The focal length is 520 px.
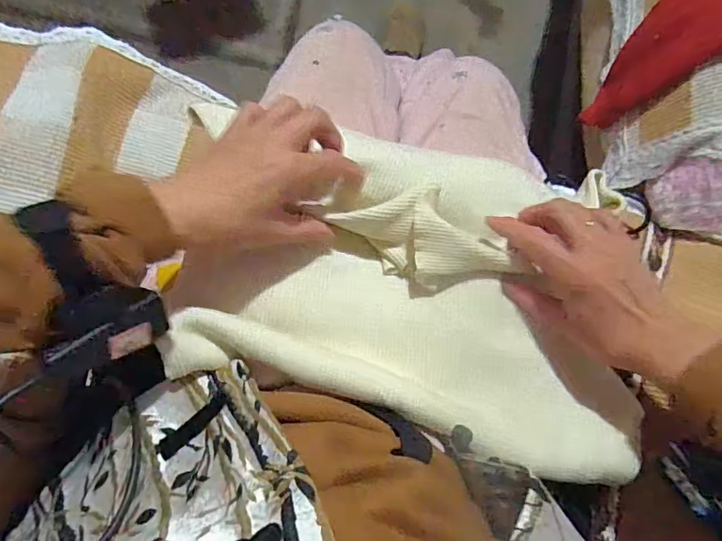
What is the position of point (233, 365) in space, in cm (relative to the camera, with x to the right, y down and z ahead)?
(-8.8, 6.6, 36.0)

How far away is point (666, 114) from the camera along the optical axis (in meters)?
0.49

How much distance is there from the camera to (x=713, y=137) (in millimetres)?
454

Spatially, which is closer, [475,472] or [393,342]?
[475,472]

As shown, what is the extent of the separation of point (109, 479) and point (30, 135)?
0.28 metres

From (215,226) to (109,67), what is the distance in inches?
10.73

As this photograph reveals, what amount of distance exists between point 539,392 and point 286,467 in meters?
0.20

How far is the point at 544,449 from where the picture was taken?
1.231 ft

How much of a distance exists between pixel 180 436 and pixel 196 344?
6.0 centimetres

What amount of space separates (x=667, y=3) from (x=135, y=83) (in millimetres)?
523

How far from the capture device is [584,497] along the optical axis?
412 millimetres

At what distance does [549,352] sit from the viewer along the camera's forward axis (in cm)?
40.6

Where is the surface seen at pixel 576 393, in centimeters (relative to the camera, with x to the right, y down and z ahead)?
(16.3, 9.3, 39.7)

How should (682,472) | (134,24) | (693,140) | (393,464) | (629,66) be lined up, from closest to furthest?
(393,464) → (682,472) → (693,140) → (629,66) → (134,24)

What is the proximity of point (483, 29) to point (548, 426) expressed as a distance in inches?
34.91

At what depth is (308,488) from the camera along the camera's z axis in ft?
0.86

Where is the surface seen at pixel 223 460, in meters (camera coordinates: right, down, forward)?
(-0.079, 0.110, 0.303)

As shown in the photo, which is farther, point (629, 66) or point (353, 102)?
point (629, 66)

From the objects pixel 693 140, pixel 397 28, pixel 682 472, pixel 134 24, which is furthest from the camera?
pixel 134 24

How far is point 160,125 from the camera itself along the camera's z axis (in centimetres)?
51.7

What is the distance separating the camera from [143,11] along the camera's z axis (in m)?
1.01

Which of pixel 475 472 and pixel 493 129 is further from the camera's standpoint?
pixel 493 129

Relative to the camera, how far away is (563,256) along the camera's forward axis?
1.171ft
